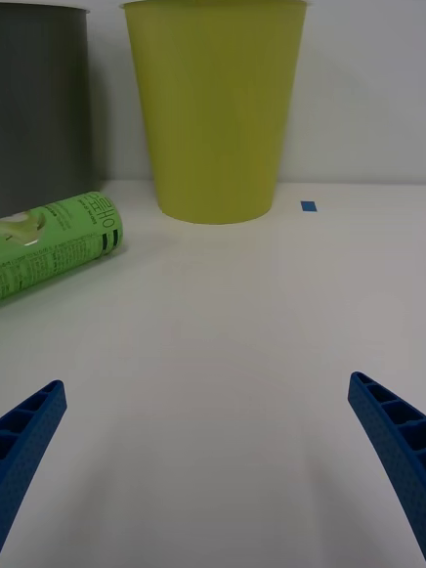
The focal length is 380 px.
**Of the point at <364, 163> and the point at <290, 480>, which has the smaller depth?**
the point at <290, 480>

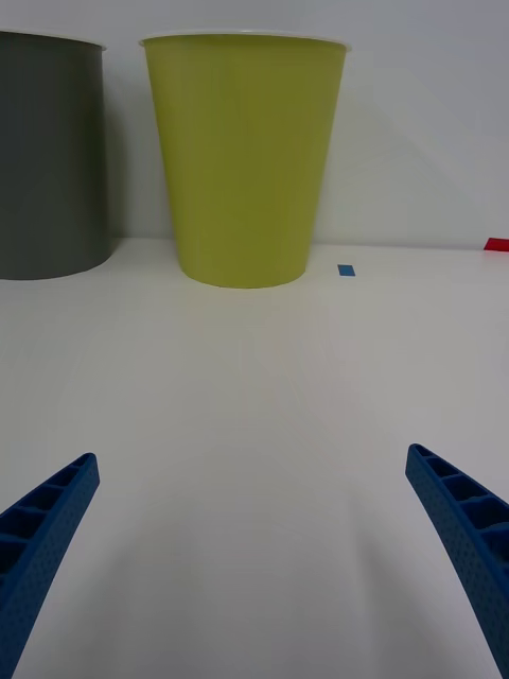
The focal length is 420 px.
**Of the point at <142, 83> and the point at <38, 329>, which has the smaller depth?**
the point at <38, 329>

